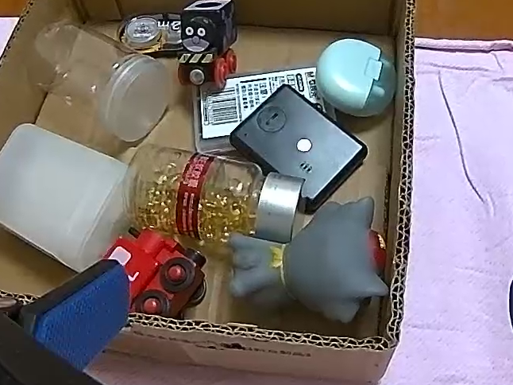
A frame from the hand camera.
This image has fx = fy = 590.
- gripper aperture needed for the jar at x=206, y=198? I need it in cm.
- 4.6 cm wide.
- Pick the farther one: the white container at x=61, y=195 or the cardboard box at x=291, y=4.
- The cardboard box is further away.
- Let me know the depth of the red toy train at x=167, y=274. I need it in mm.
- Estimated at 288 mm.
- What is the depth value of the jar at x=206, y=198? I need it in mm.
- 292 mm or so.
